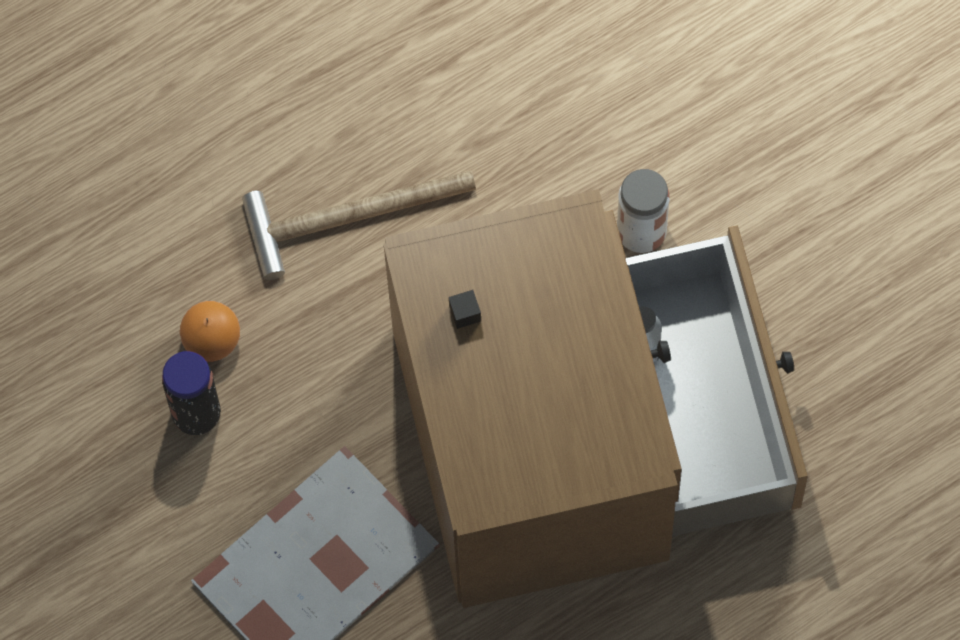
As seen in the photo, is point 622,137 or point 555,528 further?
point 622,137

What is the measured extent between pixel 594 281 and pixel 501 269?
0.108 meters

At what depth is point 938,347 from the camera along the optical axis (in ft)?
15.542

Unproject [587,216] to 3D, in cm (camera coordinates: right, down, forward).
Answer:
(12.5, -12.0, 448.0)

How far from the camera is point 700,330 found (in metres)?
4.730

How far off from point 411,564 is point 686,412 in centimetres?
38.3

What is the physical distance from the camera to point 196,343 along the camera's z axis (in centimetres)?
469.3

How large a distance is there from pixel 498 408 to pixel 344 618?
1.260 ft

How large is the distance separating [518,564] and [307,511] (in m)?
0.301

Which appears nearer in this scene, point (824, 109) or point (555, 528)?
point (555, 528)

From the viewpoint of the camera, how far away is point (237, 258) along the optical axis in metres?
4.791

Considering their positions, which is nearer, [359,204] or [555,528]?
[555,528]

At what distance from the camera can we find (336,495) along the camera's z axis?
467.4 centimetres

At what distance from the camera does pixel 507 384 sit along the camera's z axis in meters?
4.411

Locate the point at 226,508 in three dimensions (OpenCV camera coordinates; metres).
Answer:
(-0.307, 0.228, 4.680)

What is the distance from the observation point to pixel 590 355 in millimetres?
4421

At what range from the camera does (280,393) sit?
473.0cm
